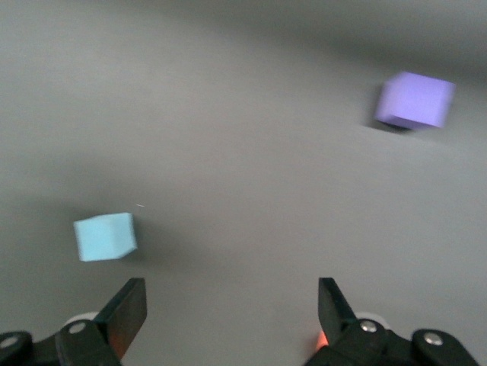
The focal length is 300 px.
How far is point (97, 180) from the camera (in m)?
0.501
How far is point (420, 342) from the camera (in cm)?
9.6
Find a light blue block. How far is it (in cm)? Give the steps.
Location: (105, 236)
Edges: (78, 241), (133, 233)
Size in the image = √((133 − 78)² + (241 − 233)²) = 56 px
Actual size ≈ 8.3 cm
Depth = focal length × actual size ÷ size in the image = 300 × 8.3 ÷ 56 = 44.5 cm
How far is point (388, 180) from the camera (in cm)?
46.1
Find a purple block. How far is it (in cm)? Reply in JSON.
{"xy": [415, 101], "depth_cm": 39.5}
